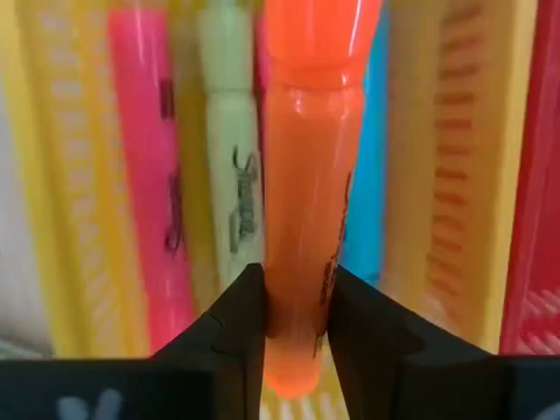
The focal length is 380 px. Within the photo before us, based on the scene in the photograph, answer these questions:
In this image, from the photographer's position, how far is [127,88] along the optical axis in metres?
0.109

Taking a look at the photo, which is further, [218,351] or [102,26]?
[102,26]

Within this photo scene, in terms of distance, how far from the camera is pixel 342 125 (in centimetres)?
6.3

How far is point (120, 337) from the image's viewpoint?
0.356 ft

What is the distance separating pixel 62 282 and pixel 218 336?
4.3 cm

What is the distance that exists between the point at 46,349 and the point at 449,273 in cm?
14.8

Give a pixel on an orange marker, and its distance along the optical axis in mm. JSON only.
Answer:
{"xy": [306, 175], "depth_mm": 68}

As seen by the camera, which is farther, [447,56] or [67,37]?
[447,56]

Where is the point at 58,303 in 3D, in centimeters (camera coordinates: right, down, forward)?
(-5.0, 2.1, 8.2)

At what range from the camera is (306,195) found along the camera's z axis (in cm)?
7.0

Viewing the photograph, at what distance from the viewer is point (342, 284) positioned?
9.1cm

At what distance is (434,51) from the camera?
11.3 cm

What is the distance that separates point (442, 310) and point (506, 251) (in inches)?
1.23

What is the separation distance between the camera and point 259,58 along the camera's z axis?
0.112m

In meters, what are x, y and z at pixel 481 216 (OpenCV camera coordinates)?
(0.054, 0.002, 0.106)

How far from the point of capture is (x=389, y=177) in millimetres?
139

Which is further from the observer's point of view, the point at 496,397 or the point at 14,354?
the point at 14,354

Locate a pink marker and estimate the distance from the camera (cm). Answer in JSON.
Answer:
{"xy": [142, 175], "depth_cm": 11.5}

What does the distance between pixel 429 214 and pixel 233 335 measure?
0.277 feet
